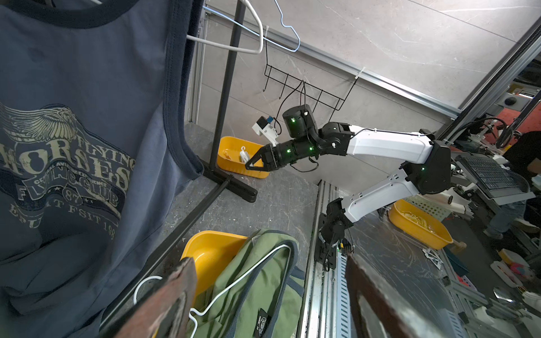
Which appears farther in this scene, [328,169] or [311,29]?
[328,169]

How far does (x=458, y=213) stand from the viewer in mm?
882

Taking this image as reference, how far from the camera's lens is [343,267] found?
611mm

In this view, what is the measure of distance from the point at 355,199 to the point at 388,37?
51.3 cm

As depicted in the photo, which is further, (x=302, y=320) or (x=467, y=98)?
(x=467, y=98)

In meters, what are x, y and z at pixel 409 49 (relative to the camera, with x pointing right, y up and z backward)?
(0.460, 0.347, -0.624)

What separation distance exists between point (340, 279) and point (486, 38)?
0.801 metres

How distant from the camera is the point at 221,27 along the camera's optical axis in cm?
75.9

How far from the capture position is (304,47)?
69.6cm

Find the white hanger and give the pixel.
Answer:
(223, 44)

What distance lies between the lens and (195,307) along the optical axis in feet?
1.218

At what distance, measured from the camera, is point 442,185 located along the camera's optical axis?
44.8 cm

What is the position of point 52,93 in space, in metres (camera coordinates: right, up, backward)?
(-0.275, 0.081, -0.238)

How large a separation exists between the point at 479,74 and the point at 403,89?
20.7 centimetres

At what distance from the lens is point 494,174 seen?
2.184ft

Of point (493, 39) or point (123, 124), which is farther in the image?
point (493, 39)

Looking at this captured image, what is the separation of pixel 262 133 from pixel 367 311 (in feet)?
1.574

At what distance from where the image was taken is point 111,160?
0.281 metres
